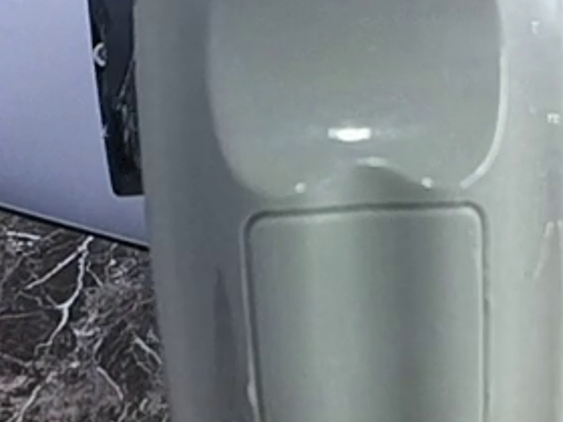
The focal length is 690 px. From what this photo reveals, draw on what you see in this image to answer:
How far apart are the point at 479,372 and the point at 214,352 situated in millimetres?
29

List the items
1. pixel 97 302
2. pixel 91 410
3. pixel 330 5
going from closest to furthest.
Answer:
pixel 330 5 → pixel 91 410 → pixel 97 302

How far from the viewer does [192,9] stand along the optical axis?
7.2cm

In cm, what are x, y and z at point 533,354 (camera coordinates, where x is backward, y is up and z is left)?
(-7.4, -1.7, -2.8)

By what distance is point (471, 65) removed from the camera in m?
0.07

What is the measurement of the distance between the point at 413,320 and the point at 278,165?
0.02 metres

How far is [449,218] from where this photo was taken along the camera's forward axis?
2.79 inches

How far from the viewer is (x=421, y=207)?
2.79 inches

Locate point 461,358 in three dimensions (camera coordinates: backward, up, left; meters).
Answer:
(-0.072, -0.016, -0.019)

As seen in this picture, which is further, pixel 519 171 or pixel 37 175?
pixel 37 175

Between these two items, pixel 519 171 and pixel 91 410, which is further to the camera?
pixel 91 410

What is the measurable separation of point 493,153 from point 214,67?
31mm

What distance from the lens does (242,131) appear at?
0.07 metres

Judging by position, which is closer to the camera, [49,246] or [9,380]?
[9,380]

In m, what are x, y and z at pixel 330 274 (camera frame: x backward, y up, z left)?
(-0.072, -0.007, -0.005)

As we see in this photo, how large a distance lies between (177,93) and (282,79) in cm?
1.2

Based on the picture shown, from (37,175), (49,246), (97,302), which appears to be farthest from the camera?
(37,175)

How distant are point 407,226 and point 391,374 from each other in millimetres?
16

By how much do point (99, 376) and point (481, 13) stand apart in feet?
1.80

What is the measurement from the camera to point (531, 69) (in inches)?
2.78

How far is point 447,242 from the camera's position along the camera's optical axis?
0.07 meters

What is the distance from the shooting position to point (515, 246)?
0.07 m

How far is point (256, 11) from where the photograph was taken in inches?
2.77
